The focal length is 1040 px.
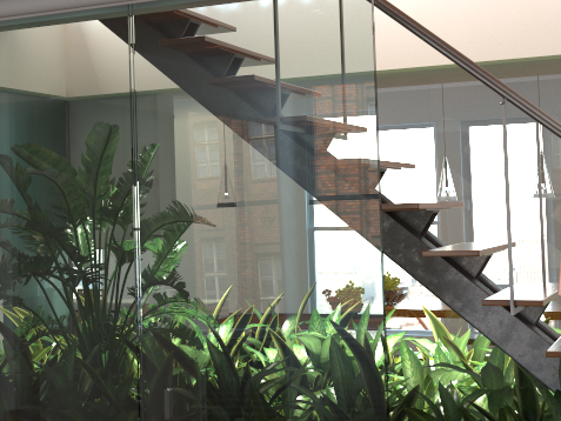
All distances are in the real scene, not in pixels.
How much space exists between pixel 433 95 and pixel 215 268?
2.61 m

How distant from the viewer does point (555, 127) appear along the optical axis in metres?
3.47

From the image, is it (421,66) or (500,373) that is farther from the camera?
(421,66)

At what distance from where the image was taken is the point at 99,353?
12.6 ft

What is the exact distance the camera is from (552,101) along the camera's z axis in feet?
18.6

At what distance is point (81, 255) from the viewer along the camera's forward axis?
3869 mm

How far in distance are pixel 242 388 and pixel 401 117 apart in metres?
2.72

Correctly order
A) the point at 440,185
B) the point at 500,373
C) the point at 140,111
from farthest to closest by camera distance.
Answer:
1. the point at 440,185
2. the point at 500,373
3. the point at 140,111

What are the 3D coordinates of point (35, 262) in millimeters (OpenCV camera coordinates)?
(-935, 201, 3945)

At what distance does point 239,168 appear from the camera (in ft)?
11.9

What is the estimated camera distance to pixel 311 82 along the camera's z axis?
3.53 m

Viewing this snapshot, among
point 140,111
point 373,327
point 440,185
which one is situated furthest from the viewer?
point 440,185

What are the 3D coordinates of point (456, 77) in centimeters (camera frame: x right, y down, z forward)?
(97, -74, 585)

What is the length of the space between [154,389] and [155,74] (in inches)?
44.8

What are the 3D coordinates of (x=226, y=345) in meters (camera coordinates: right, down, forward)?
(-0.19, 0.47, 3.66)

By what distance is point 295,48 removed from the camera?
3.55m

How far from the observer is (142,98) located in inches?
148

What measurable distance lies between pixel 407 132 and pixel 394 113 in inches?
5.2

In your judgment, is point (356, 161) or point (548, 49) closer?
point (356, 161)

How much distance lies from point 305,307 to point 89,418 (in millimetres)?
958

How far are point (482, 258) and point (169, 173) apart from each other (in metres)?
1.19

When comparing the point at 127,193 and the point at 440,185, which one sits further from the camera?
the point at 440,185

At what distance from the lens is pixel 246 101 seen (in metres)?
3.62
